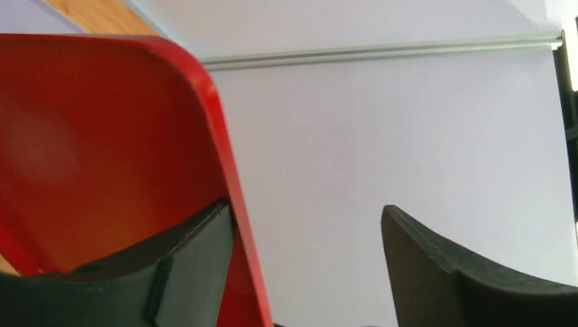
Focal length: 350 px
please estimate depth for the surface at <357, 143>
Reply in plain English.

Its depth is about 89.3 cm.

Could you check if the surface at <502, 22> is closer to the camera than 100 cm? Yes or no?

Yes

please estimate depth for the surface at <249, 261>
Reply in plain English.

14.8 cm, roughly.

